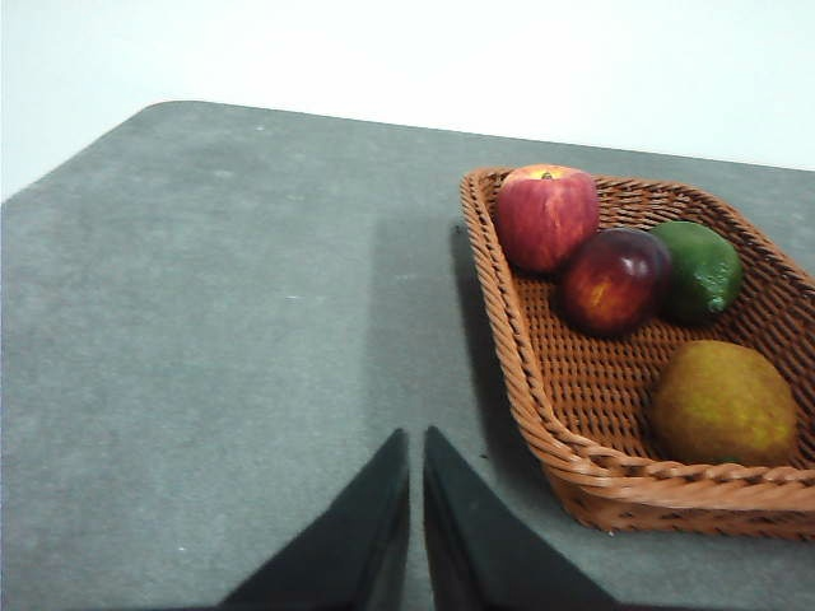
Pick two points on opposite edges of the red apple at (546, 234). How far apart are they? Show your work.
Actual size ~ 7.4 cm
Opposite edges: (546, 164), (546, 274)
Size in the image = 274 - 164 = 110 px
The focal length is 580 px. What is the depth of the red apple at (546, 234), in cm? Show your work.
Distance from the camera = focal length * actual size / size in the image = 580 * 7.4 / 110 = 39.0 cm
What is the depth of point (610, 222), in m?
0.440
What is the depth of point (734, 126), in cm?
71.4
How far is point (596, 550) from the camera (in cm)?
23.5
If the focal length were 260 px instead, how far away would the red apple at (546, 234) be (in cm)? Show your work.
Distance from the camera = focal length * actual size / size in the image = 260 * 7.4 / 110 = 17.5 cm
